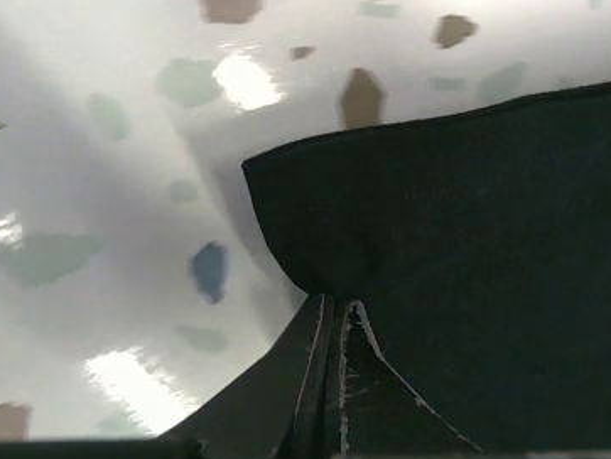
**Would you say the point at [267, 103] or the point at [561, 326] is farther from the camera?**
The point at [561, 326]

**The point at [255, 448] or the point at [59, 331]: which one is nearer the camera?**
The point at [255, 448]

**What's the distance from my viewpoint to the point at [7, 274]?**
0.153 m

**Distance of the point at [85, 230] from the lens?**
0.156 m

